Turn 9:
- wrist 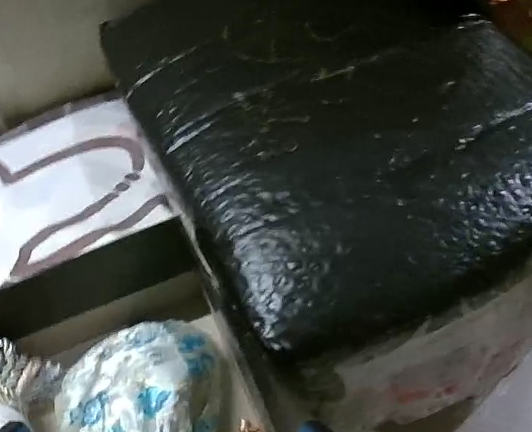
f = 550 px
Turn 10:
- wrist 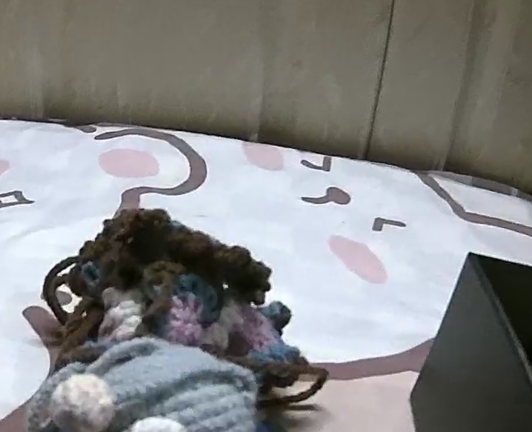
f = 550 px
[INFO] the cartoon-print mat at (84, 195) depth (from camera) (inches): 13
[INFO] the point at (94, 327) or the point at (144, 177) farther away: point at (144, 177)
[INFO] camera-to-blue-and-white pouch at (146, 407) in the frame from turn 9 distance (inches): 9
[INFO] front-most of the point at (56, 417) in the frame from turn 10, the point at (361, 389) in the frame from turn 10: point at (56, 417) in the frame from turn 10
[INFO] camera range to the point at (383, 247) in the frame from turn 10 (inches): 13
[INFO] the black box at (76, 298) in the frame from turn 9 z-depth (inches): 12
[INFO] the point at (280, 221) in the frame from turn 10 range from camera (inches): 13
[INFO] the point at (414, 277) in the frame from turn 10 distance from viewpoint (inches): 12
